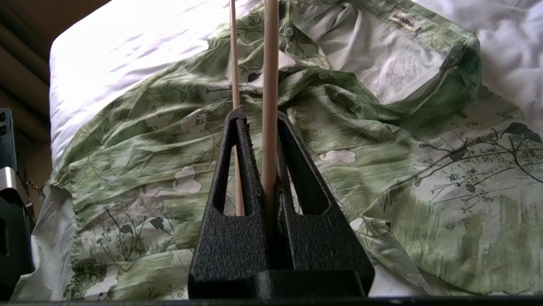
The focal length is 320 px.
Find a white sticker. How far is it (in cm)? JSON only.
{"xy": [398, 16], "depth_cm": 46.4}
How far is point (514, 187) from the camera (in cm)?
29.6
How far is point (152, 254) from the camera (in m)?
0.394
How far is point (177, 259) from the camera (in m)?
0.367
